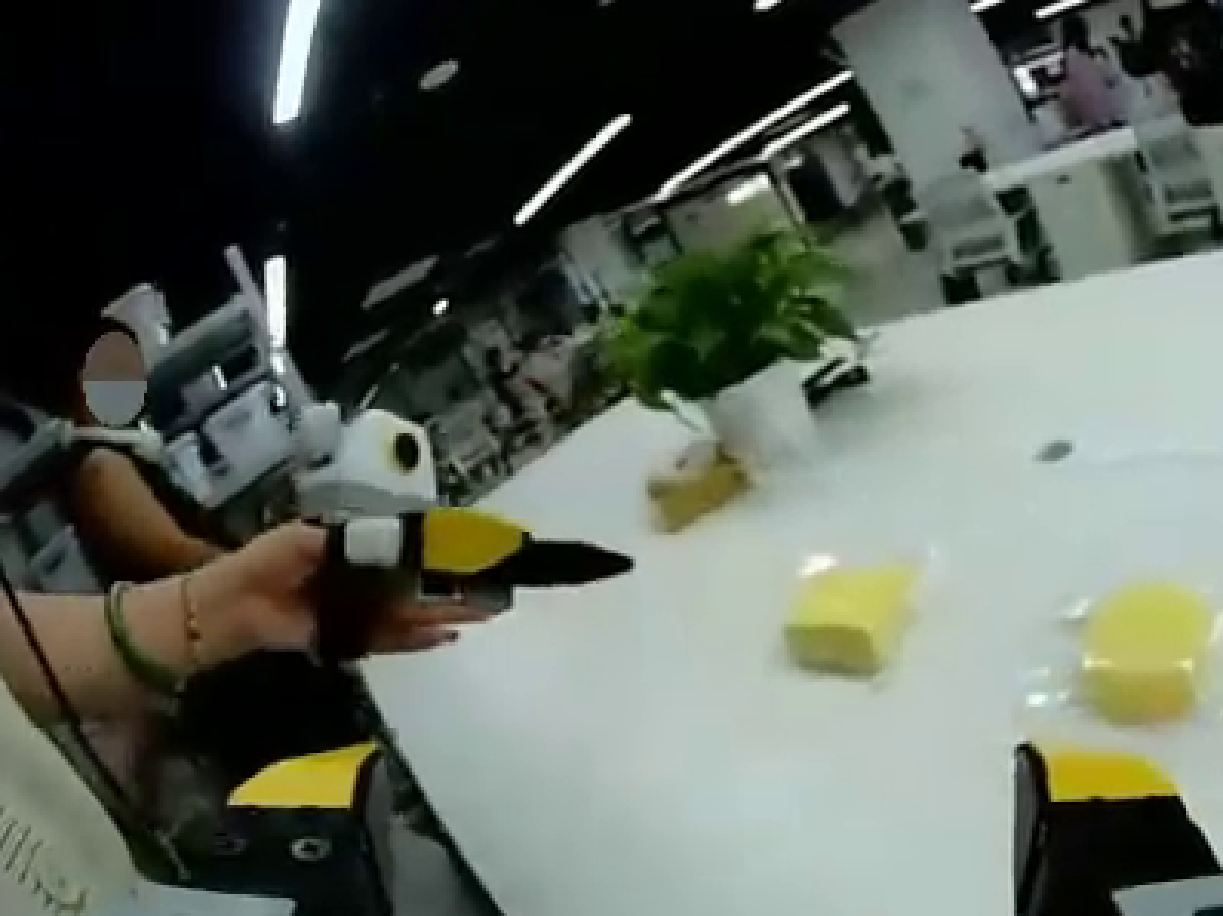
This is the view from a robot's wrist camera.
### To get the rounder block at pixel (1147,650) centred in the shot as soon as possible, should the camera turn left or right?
Right.

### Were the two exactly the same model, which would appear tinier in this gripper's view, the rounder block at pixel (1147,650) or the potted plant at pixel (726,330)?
The potted plant.

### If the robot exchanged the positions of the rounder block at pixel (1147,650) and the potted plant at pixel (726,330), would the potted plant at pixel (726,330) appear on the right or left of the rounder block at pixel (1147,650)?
Right.

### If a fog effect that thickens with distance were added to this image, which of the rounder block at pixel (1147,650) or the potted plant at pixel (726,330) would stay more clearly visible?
The rounder block.

